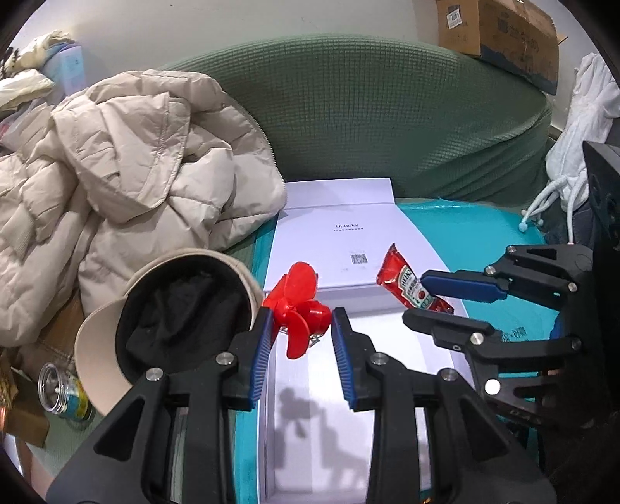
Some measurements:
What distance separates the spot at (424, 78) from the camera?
Its depth is about 30.4 centimetres.

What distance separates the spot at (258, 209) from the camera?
Its depth is about 37.9 centimetres.

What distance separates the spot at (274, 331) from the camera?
Its depth is about 11.9 centimetres.

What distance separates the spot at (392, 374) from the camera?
Its depth is about 6.8 centimetres.

